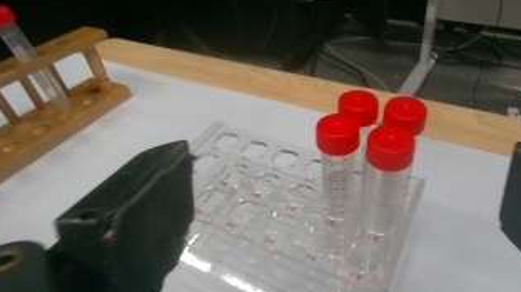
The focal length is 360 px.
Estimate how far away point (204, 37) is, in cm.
168.4
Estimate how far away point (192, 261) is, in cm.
25.5
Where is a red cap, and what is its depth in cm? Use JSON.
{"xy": [336, 127], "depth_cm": 16.8}
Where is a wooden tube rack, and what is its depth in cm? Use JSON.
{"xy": [4, 149], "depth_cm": 35.5}
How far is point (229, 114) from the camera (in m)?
0.41
